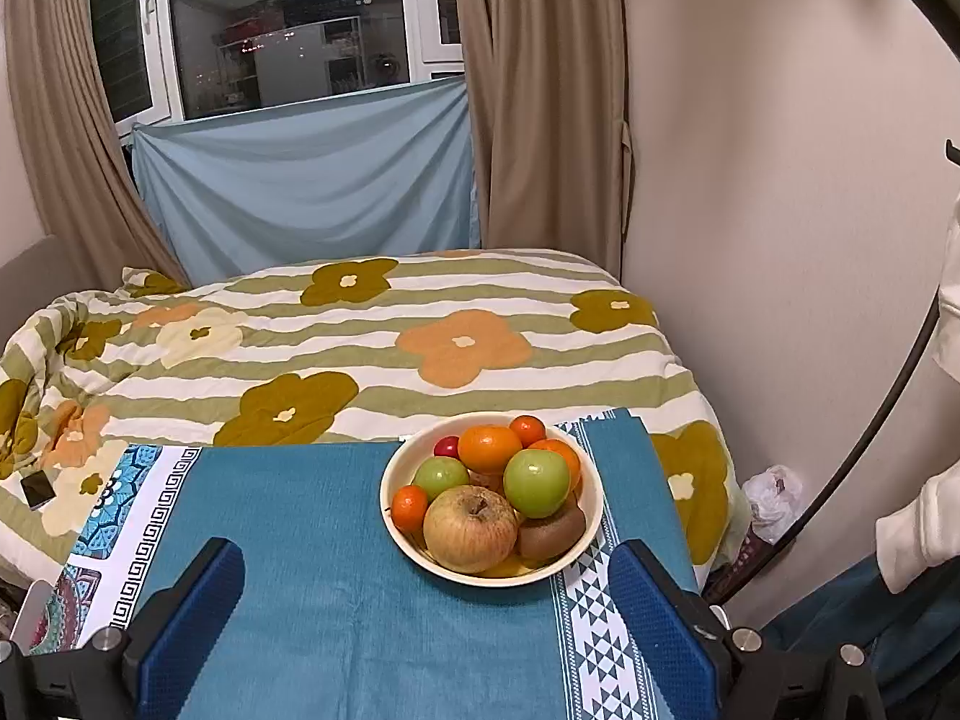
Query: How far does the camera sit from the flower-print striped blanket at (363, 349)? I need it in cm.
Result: 97.3 cm
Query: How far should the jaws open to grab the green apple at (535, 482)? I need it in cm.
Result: 5.3 cm
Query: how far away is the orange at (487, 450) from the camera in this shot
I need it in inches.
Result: 15.1 in
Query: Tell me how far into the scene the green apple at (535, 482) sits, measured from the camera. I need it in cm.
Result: 33.3 cm
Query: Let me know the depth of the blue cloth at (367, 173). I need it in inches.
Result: 55.9 in
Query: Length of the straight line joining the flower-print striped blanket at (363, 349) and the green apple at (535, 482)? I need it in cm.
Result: 70.8 cm
